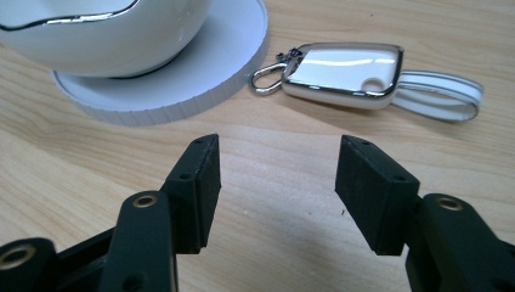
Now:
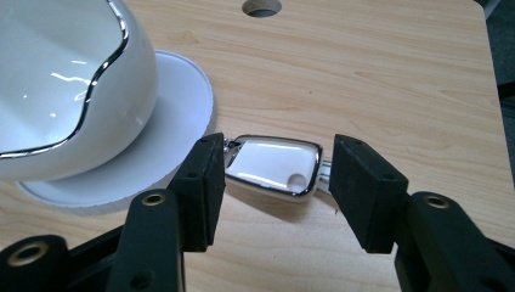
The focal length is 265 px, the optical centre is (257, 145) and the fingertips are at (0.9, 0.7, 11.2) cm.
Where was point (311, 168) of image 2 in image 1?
[392, 71]
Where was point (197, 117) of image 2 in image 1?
[250, 35]
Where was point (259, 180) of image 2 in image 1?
[327, 86]
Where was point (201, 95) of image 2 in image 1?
[254, 17]
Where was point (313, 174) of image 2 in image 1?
[394, 79]
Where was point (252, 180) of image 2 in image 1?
[318, 86]
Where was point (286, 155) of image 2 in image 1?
[360, 60]
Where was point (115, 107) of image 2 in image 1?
out of view
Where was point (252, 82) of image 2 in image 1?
[306, 6]
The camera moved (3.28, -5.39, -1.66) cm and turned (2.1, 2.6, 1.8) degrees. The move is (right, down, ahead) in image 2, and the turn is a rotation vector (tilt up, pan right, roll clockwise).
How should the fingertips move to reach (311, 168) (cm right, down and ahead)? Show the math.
Match in image 1: (392, 71)
Lens distortion: small
Corrected for the turn = (392, 71) rotated by (-2.1, -2.6, -1.8) degrees = (374, 79)
Parallax in y = 79 - 168 = -89 px
Pixels from centre = 79 - 145 = -66 px
Depth = (focal length * move down - pixels from centre * move ahead) / parallax = (265 * (-5.39) - (-66) * (-1.66)) / (-89) = (-1428.35 - 109.56) / (-89) = -1537.91 / (-89) = 17.3 cm
Right of the camera = (x - centre x) * depth / focal length = (311 - 257) * 17.3 / 265 = 3.5 cm
Down from the camera = (y - centre y) * depth / focal length = (168 - 145) * 17.3 / 265 = 1.5 cm
From the fingertips = (right, down, depth) - fingertips = (3.5, 1.5, 17.3) - (0.9, 0.7, 11.2) = (2.6, 0.8, 6.1) cm
Would closing now pinch that exact spot? no
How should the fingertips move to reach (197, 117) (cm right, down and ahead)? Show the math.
Match in image 1: (250, 35)
Lens distortion: small
Corrected for the turn = (250, 35) rotated by (-2.1, -2.6, -1.8) degrees = (235, 46)
Parallax in y = 46 - 117 = -71 px
Pixels from centre = 46 - 145 = -99 px
Depth = (focal length * move down - pixels from centre * move ahead) / parallax = (265 * (-5.39) - (-99) * (-1.66)) / (-71) = (-1428.35 - 164.34) / (-71) = -1592.69 / (-71) = 22.4 cm
Right of the camera = (x - centre x) * depth / focal length = (197 - 257) * 22.4 / 265 = -5.1 cm
Down from the camera = (y - centre y) * depth / focal length = (117 - 145) * 22.4 / 265 = -2.4 cm
From the fingertips = (right, down, depth) - fingertips = (-5.1, -2.4, 22.4) - (0.9, 0.7, 11.2) = (-6.0, -3.1, 11.2) cm
Would closing now pinch that exact spot? no
